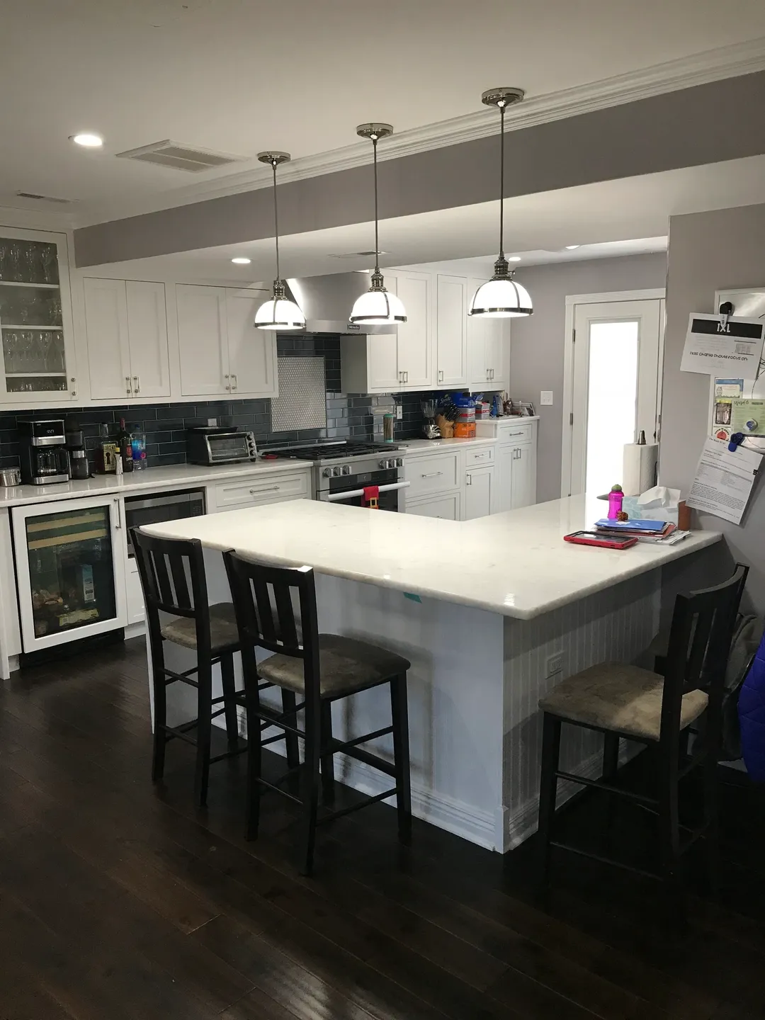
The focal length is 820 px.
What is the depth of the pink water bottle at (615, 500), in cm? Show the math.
Edge pixels: (616, 484), (615, 520)
Real span ≈ 14.4 cm
Span in the image = √((616 − 615)² + (520 − 484)²) = 36 px
Distance from the camera = focal length × real span / span in the image = 820 × 14.4 / 36 = 328.0 cm
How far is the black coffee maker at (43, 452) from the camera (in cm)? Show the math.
Edge pixels: (43, 419), (43, 485)
Real span ≈ 37.0 cm
Span in the image = 485 − 419 = 66 px
Distance from the camera = focal length × real span / span in the image = 820 × 37.0 / 66 = 459.7 cm
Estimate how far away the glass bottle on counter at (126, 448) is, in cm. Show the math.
Edge pixels: (121, 418), (128, 472)
Real span ≈ 34.6 cm
Span in the image = √((128 − 121)² + (472 − 418)²) = 54 px
Distance from the camera = focal length × real span / span in the image = 820 × 34.6 / 54 = 525.4 cm
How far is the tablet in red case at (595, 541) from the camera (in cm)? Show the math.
Edge pixels: (565, 535), (636, 544)
Real span ≈ 25.9 cm
Span in the image = √((636 − 565)² + (544 − 535)²) = 72 px
Distance from the camera = focal length × real span / span in the image = 820 × 25.9 / 72 = 295.0 cm
